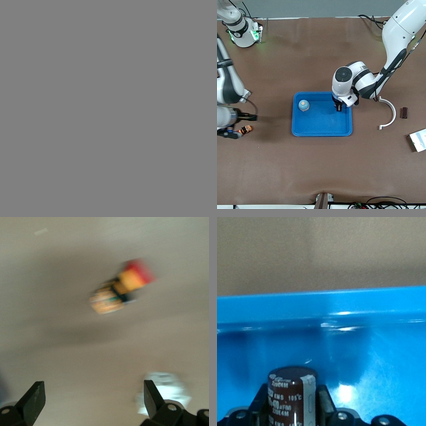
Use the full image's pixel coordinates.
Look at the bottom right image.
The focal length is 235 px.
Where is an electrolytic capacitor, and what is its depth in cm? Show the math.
Location: (290, 410)
Edge pixels: (269, 413), (315, 413)
Size in pixels = 315 - 269 = 46 px
Actual size ≈ 2.7 cm
Depth = focal length * actual size / size in pixels = 235 * 2.7 / 46 = 13.8 cm
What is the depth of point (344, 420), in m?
0.115
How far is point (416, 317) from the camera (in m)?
0.142
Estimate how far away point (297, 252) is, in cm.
14.6
